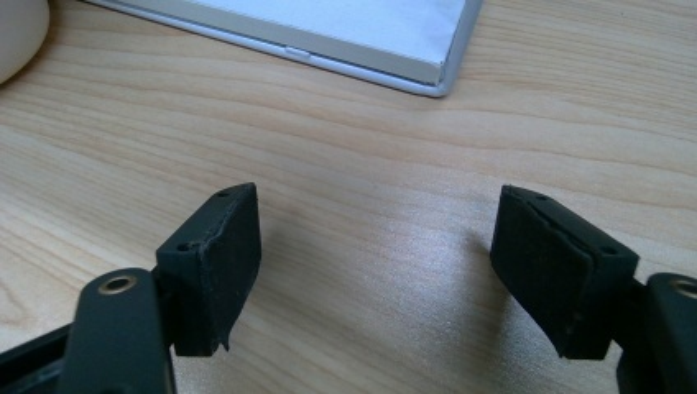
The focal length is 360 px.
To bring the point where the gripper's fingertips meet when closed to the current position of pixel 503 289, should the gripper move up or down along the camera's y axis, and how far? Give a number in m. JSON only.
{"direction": "down", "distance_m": 0.020}

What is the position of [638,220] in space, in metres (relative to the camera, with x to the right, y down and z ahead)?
(0.091, 0.008, 0.111)

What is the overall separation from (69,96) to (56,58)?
24 millimetres

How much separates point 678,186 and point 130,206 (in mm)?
177

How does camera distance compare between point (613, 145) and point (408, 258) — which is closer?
point (408, 258)

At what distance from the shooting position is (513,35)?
152 mm

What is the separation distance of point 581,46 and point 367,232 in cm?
12.5

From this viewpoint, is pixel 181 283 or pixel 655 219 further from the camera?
pixel 655 219

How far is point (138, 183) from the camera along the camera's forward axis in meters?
0.116

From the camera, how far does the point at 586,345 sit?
6.4 centimetres

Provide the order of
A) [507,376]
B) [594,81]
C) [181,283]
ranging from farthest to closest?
[594,81] > [507,376] > [181,283]

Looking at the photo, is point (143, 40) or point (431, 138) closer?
point (431, 138)

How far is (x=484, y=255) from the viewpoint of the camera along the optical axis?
0.105 metres

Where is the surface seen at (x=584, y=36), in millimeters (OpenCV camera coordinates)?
(101, -69, 152)

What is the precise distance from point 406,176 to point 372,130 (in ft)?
0.072

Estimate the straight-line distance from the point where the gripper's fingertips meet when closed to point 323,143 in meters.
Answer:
0.033

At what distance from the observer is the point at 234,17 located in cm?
13.4

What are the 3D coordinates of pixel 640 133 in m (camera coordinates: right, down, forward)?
(0.105, -0.023, 0.127)

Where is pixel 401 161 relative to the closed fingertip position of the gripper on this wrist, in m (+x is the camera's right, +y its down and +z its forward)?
(0.009, -0.018, 0.008)

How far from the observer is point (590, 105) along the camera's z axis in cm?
13.3

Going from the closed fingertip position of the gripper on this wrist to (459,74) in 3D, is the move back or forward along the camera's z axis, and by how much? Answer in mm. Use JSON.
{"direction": "forward", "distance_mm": 28}

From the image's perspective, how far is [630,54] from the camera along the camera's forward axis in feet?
0.481

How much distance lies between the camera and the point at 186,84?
13.7 cm

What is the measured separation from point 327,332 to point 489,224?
5.8 centimetres

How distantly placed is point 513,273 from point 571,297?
1.8 cm

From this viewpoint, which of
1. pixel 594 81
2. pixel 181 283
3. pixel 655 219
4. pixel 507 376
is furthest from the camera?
pixel 594 81

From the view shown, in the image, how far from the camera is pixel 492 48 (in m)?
0.148
